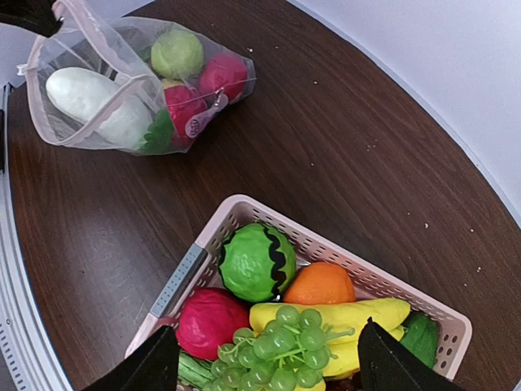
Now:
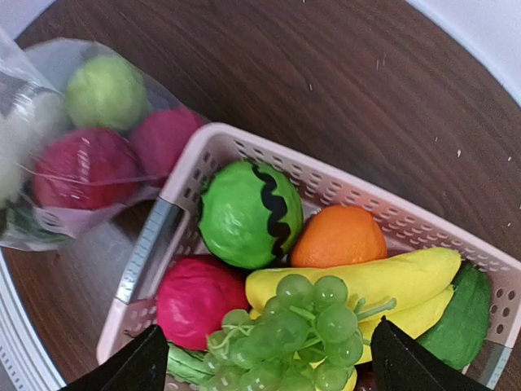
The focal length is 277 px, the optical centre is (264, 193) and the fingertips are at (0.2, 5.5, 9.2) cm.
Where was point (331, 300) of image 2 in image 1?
[310, 325]
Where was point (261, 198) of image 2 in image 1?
[269, 252]
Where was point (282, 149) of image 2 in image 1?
[287, 219]
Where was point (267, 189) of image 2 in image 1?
[273, 246]
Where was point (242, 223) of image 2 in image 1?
[254, 269]
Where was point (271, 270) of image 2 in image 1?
[269, 304]
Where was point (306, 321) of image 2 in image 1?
[294, 336]
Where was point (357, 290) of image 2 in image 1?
[329, 320]
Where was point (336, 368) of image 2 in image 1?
[311, 370]
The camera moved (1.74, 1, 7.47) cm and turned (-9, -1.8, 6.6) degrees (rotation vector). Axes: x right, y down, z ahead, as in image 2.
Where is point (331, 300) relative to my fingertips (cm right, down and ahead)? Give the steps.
Same point in image 1: (310, 325)
Lens distortion: too large to triangulate
Depth by eye ~ 12.0 cm
Right of the camera ~ 3.1 cm
Down from the camera ~ 5.0 cm
From the fingertips = (right, down, depth) - fingertips = (3.1, 5.0, 12.0) - (0.2, 5.5, 9.2) = (2.9, -0.5, 2.8) cm
Between the fingers? no
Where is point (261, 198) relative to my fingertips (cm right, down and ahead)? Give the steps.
Same point in image 1: (269, 252)
Lens distortion: small
Corrected for the turn = (269, 252) rotated by (9, 1.8, -6.6) degrees = (282, 206)
Parallax in x = 282 - 261 = 21 px
Pixels from centre = 282 - 264 = 18 px
Depth = (focal length * move right - pixels from centre * move ahead) / parallax = (277 * 1.74 - 18 * 7.47) / 21 = (481.98 - 134.46) / 21 = 347.52 / 21 = 16.5 cm
Right of the camera = (x - centre x) * depth / focal length = (261 - 264) * 16.5 / 277 = -0.2 cm
Down from the camera = (y - centre y) * depth / focal length = (198 - 193) * 16.5 / 277 = 0.3 cm
From the fingertips = (right, down, depth) - fingertips = (-0.2, 0.3, 16.5) - (0.2, 5.5, 9.2) = (-0.4, -5.2, 7.3) cm
Between the fingers? no
